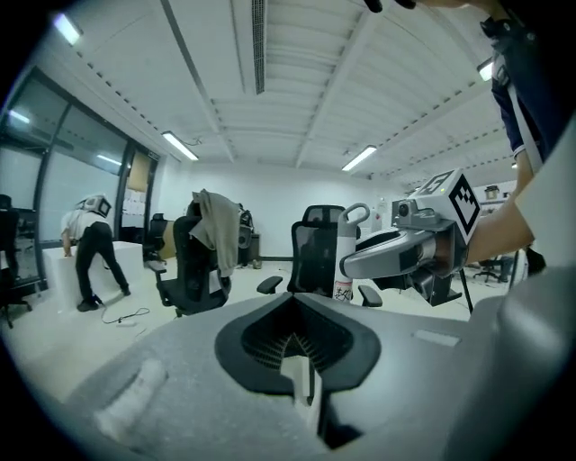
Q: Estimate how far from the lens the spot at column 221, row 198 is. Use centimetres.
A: It's 81.0 cm away.
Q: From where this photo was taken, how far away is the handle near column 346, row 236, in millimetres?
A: I'd say 137 mm.
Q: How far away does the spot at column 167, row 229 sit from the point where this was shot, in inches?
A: Roughly 101.0 in from the viewpoint.
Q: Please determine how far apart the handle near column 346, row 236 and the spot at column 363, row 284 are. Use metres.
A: Around 2.616 m, point to point.
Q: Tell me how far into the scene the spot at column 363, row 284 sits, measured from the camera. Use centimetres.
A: The depth is 217.7 cm.
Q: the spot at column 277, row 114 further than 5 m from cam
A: No
